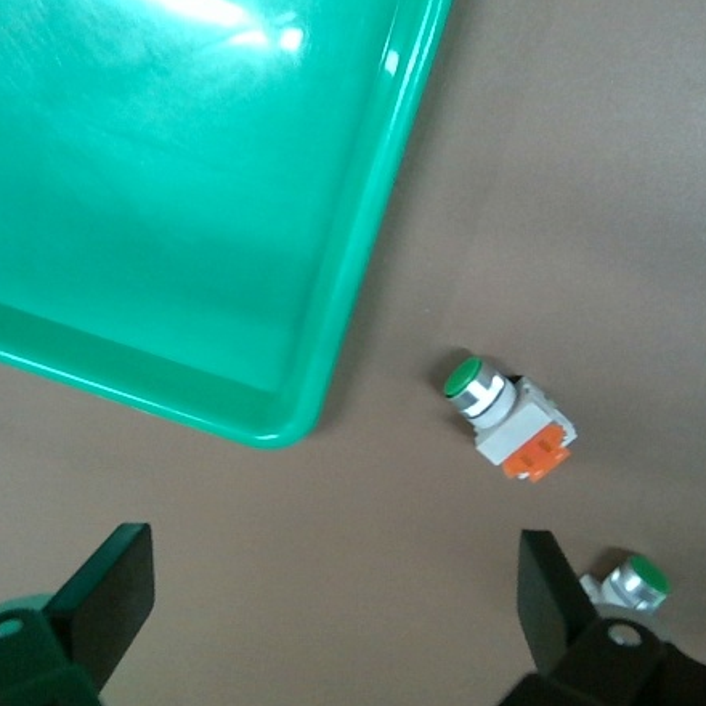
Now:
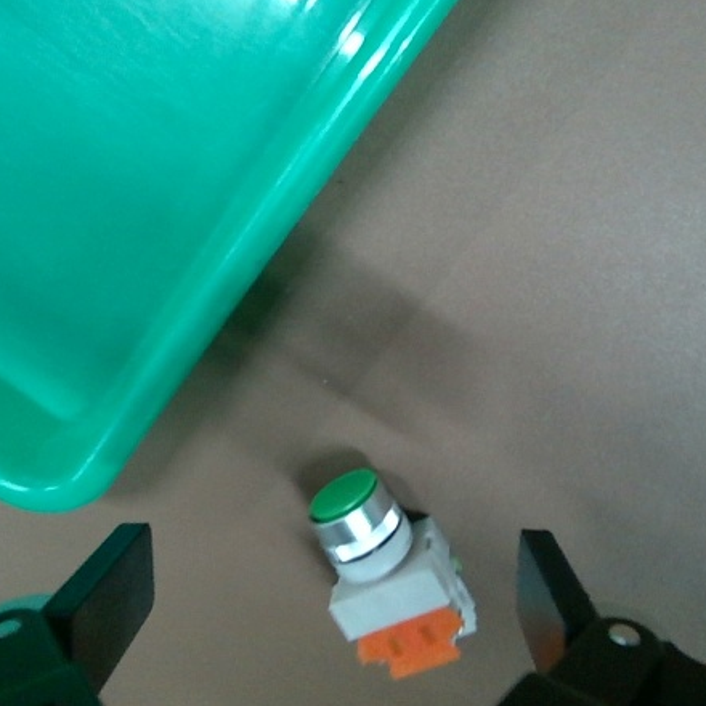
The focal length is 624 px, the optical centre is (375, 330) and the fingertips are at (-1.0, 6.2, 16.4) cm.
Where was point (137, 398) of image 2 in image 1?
[315, 367]
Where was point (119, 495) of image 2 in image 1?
[322, 425]
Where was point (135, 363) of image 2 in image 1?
[307, 343]
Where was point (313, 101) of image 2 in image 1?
[375, 116]
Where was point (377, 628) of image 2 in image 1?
[511, 451]
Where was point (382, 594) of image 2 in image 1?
[507, 428]
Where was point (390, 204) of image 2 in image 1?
[433, 185]
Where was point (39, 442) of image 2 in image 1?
[264, 408]
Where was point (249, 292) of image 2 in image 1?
[362, 274]
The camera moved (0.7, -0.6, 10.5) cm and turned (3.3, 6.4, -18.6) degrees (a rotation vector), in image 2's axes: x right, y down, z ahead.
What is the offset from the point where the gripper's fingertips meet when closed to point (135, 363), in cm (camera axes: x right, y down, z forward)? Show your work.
Same point in image 1: (307, 343)
Lens distortion: small
With the camera's turn undone = (307, 343) rotated by (-3.3, -6.4, 18.6) degrees = (230, 345)
Parallax in x = 230 − 135 = 95 px
Pixels from centre = 230 − 375 = -145 px
Depth = (focal length × move right − pixels from centre × move ahead) / parallax = (624 × 0.7 − (-145) × 10.5) / 95 = (436.8 − (-1522.5)) / 95 = 1959.3 / 95 = 20.6 cm
Right of the camera = (x − centre x) × depth / focal length = (135 − 375) × 20.6 / 624 = -7.9 cm
Down from the camera = (y − centre y) × depth / focal length = (363 − 330) × 20.6 / 624 = 1.1 cm
From the fingertips = (right, down, depth) − fingertips = (-7.9, 1.1, 20.6) − (-1.0, 6.2, 16.4) = (-6.9, -5.1, 4.2) cm
Between the fingers? no
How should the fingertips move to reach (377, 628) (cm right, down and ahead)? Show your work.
Same point in image 1: (511, 451)
Lens distortion: small
With the camera's turn undone = (511, 451) rotated by (-3.3, -6.4, 18.6) degrees = (391, 512)
Parallax in y = 512 − 628 = -116 px
Pixels from centre = 512 − 330 = 182 px
Depth = (focal length × move down − pixels from centre × move ahead) / parallax = (624 × (-0.6) − 182 × 10.5) / (-116) = (-374.4 − 1911) / (-116) = -2285.4 / (-116) = 19.7 cm
Right of the camera = (x − centre x) × depth / focal length = (377 − 375) × 19.7 / 624 = 0.1 cm
Down from the camera = (y − centre y) × depth / focal length = (628 − 330) × 19.7 / 624 = 9.4 cm
From the fingertips = (right, down, depth) − fingertips = (0.1, 9.4, 19.7) − (-1.0, 6.2, 16.4) = (1.1, 3.2, 3.3) cm
Between the fingers? no
